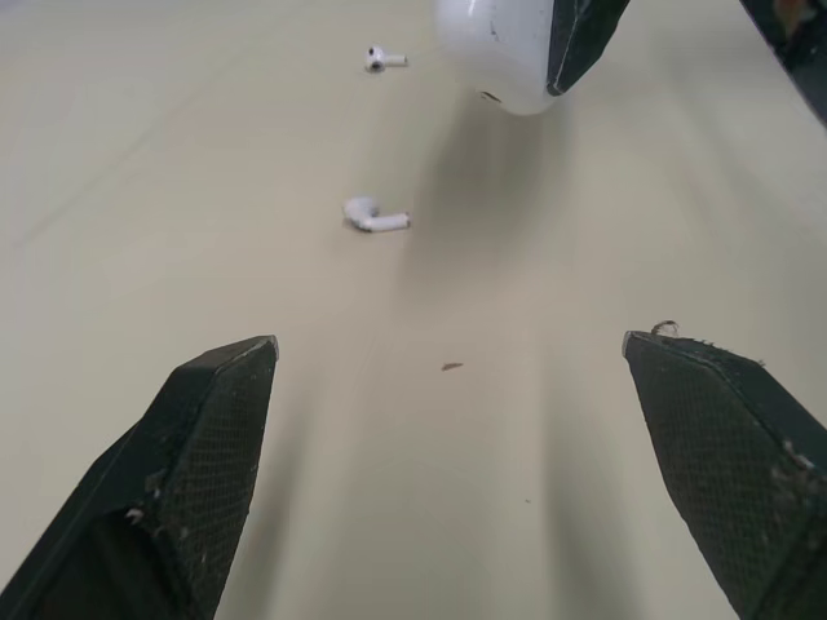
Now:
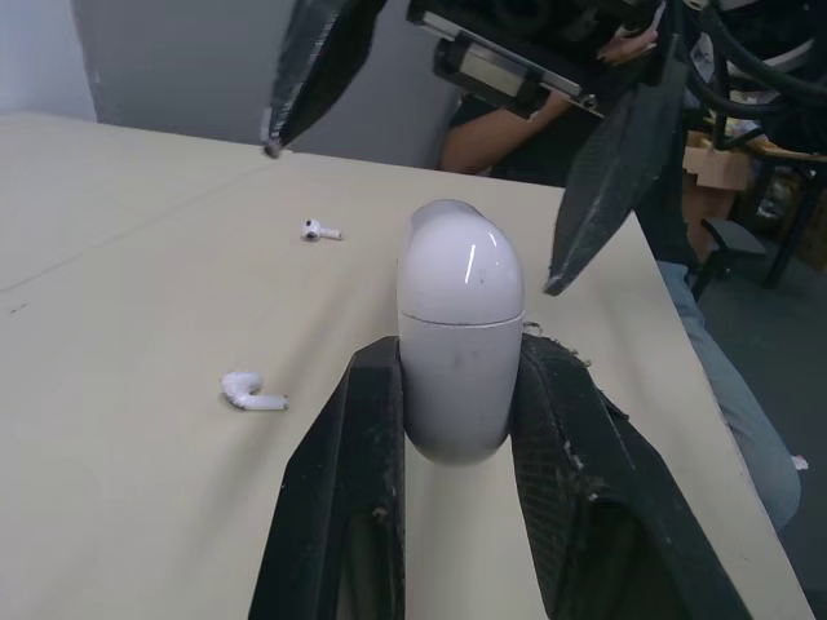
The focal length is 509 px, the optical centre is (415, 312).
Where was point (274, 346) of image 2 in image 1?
[377, 174]
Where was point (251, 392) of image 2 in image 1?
[373, 214]
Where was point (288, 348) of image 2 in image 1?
[391, 174]
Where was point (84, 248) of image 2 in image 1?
[160, 113]
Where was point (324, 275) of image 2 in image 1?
[403, 103]
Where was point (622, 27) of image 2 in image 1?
out of view
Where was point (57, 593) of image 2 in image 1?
[273, 382]
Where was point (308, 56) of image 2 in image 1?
out of view
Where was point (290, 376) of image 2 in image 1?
[401, 198]
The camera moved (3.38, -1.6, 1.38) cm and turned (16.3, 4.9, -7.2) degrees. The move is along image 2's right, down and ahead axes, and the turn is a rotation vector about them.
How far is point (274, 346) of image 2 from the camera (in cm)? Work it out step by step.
Match in image 1: (377, 174)
Lens distortion: small
With the camera's turn undone = (377, 174) rotated by (-16.3, -4.9, 7.2) degrees = (343, 315)
Shift in x = 343 - 274 = 69 px
Pixels from centre = 343 - 415 = -72 px
Depth = (focal length * move right - pixels from centre * move ahead) / shift = (509 * 3.38 - (-72) * 1.38) / 69 = (1720.42 - (-99.36)) / 69 = 1819.78 / 69 = 26.4 cm
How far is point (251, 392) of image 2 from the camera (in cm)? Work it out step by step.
Match in image 1: (373, 214)
Lens distortion: small
With the camera's turn undone = (373, 214) rotated by (-16.3, -4.9, 7.2) degrees = (333, 352)
Shift in x = 333 - 251 = 82 px
Pixels from centre = 333 - 415 = -82 px
Depth = (focal length * move right - pixels from centre * move ahead) / shift = (509 * 3.38 - (-82) * 1.38) / 82 = (1720.42 - (-113.16)) / 82 = 1833.58 / 82 = 22.4 cm
